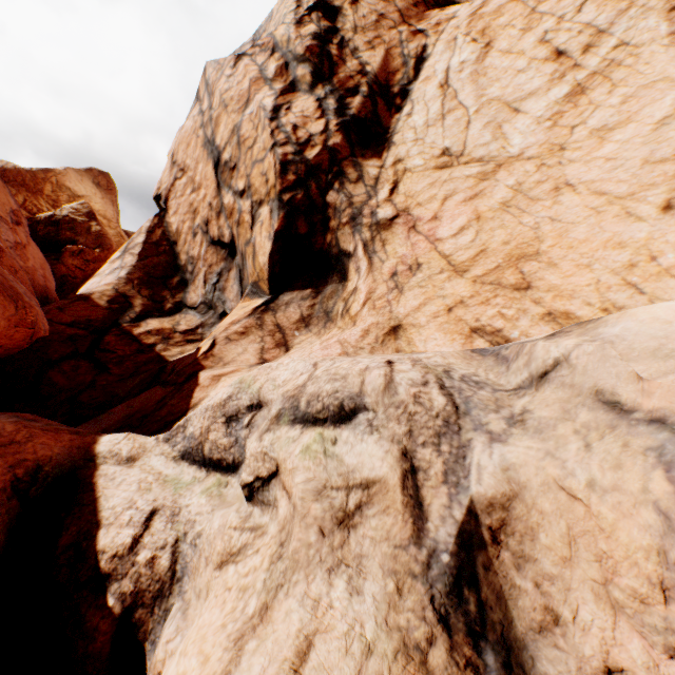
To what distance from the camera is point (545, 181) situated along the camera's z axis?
9.27 metres

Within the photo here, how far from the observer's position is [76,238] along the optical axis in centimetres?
3978

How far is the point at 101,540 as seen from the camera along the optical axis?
474cm

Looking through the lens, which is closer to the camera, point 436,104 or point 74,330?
point 436,104

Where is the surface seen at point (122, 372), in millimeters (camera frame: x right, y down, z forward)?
(-8699, 1432, 13680)

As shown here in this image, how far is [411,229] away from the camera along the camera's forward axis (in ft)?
34.6

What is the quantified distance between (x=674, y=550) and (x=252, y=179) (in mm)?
15471

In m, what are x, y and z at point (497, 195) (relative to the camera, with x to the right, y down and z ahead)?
(4.65, -4.12, 9.81)

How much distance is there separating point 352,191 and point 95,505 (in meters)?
11.4

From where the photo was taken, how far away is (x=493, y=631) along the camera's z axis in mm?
2102

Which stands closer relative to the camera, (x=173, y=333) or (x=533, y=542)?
(x=533, y=542)

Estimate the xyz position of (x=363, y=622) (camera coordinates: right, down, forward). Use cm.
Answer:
(18, 193, 229)

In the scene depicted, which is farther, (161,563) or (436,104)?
(436,104)

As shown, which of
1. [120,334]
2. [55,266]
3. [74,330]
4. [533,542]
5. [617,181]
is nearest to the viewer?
[533,542]

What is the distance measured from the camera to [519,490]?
7.45 ft

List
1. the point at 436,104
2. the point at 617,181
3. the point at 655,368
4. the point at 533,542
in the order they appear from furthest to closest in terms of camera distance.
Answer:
the point at 436,104 → the point at 617,181 → the point at 533,542 → the point at 655,368

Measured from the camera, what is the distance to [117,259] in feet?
59.1

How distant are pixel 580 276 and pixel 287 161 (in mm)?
10225

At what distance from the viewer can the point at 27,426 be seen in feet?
18.6

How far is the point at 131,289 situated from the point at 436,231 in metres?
15.0

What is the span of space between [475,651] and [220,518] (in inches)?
133

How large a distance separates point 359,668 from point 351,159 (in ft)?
45.3

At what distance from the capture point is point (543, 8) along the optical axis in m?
12.1
